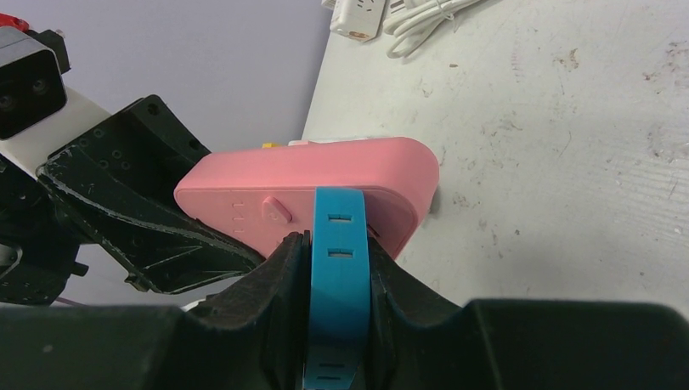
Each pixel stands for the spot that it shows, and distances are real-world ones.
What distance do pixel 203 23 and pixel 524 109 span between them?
22.24 inches

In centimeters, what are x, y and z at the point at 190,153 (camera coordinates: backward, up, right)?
(-23.0, 2.6, -9.7)

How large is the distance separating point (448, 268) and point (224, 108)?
52.9cm

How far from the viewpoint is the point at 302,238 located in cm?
13.6

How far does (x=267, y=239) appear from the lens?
0.592 feet

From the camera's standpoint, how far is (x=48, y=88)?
0.19m

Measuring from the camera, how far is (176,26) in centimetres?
61.6

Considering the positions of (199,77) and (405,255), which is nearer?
(405,255)

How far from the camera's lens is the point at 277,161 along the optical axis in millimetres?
162

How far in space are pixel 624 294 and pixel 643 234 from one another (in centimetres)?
3.5

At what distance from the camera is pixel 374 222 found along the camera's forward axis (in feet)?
0.46

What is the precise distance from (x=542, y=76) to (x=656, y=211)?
5.01 inches

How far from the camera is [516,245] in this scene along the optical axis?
272 mm

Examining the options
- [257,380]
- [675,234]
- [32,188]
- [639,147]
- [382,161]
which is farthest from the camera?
[32,188]

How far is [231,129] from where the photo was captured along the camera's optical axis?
0.70m

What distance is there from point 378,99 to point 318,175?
1.229 feet

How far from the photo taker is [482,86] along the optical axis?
1.080 ft

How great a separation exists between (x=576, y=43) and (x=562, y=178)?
9.6 centimetres

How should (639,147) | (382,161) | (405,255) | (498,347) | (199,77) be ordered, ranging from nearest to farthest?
(498,347) → (382,161) → (639,147) → (405,255) → (199,77)

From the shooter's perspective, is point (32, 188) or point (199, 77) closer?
point (32, 188)

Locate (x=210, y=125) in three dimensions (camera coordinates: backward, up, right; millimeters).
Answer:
(-684, 130, -250)

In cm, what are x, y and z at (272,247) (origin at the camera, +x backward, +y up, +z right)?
(-18.4, -2.6, -3.6)

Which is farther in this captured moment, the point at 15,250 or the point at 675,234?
the point at 15,250
